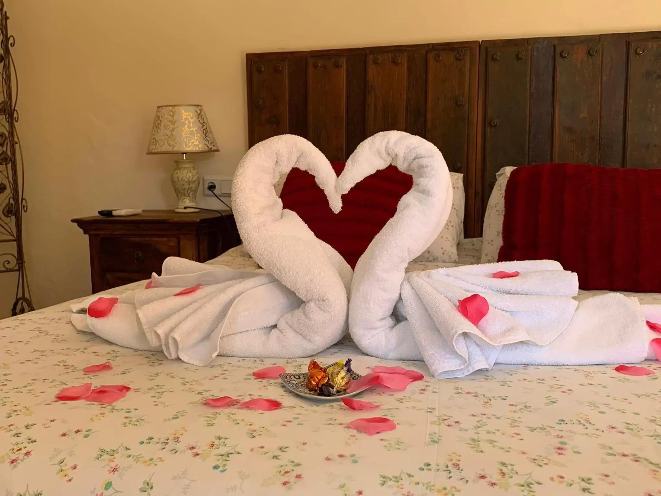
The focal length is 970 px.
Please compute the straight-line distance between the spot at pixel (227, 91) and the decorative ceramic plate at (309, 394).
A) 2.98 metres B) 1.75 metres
B
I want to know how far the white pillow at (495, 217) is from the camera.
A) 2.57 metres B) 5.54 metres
A
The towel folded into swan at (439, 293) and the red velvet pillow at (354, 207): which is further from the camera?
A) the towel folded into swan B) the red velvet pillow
B
